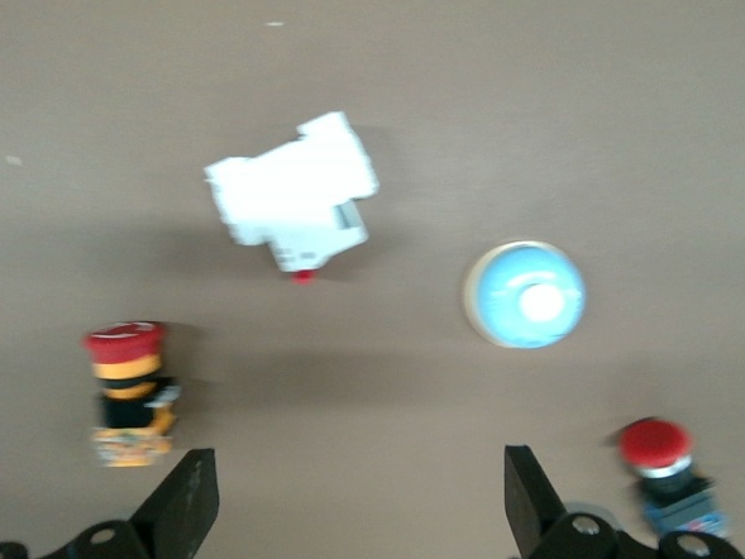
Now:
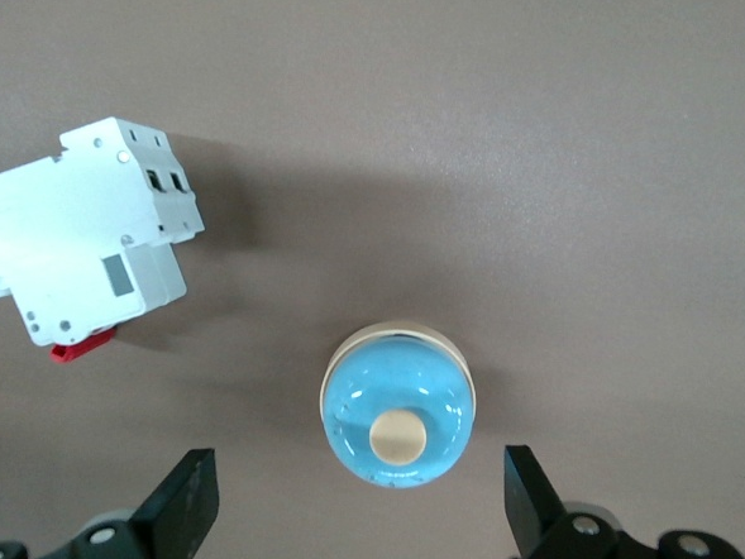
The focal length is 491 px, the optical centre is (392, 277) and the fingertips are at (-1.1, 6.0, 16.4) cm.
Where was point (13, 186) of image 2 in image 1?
[269, 162]
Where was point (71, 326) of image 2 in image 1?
[314, 255]
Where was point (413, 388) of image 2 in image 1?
[543, 272]
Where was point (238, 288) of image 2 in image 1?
[399, 230]
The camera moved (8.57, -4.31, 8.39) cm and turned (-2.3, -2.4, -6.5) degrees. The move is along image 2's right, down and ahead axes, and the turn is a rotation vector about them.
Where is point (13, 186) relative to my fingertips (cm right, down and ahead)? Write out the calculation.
Match in image 1: (269, 162)
Lens distortion: small
Without the rotation = (269, 162) rotated by (2.3, 2.4, 6.5) degrees = (304, 130)
Shift in x = 304 − 13 = 291 px
Pixels from centre = 304 − 392 = -88 px
Depth = (focal length × move right − pixels from centre × move ahead) / shift = (491 × 8.57 − (-88) × 8.39) / 291 = (4207.87 − (-738.32)) / 291 = 4946.19 / 291 = 17.0 cm
Right of the camera ≈ -13.3 cm
Down from the camera ≈ -3.2 cm
From the fingertips = (right, down, depth) − fingertips = (-13.3, -3.2, 17.0) − (-1.1, 6.0, 16.4) = (-12.2, -9.2, 0.6) cm
Between the fingers? no
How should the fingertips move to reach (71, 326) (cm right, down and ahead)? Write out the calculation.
Match in image 1: (314, 255)
Lens distortion: small
Without the rotation = (314, 255) rotated by (2.3, 2.4, 6.5) degrees = (339, 228)
Shift in x = 339 − 71 = 268 px
Pixels from centre = 339 − 392 = -53 px
Depth = (focal length × move right − pixels from centre × move ahead) / shift = (491 × 8.57 − (-53) × 8.39) / 268 = (4207.87 − (-444.67)) / 268 = 4652.54 / 268 = 17.4 cm
Right of the camera = (x − centre x) × depth / focal length = (71 − 392) × 17.4 / 491 = -11.4 cm
Down from the camera = (y − centre y) × depth / focal length = (326 − 277) × 17.4 / 491 = 1.7 cm
From the fingertips = (right, down, depth) − fingertips = (-11.4, 1.7, 17.4) − (-1.1, 6.0, 16.4) = (-10.3, -4.3, 1.0) cm
Between the fingers? no
